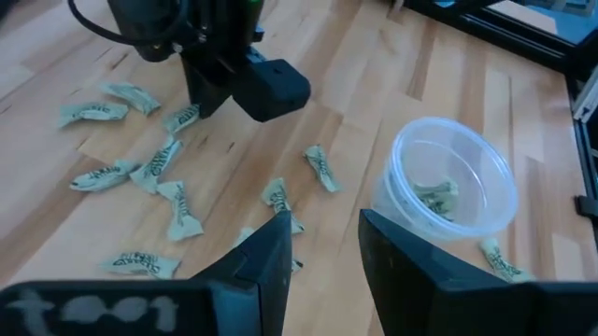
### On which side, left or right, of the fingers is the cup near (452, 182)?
Right

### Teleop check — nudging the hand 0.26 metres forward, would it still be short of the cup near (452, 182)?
No

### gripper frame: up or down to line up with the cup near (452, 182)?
Down

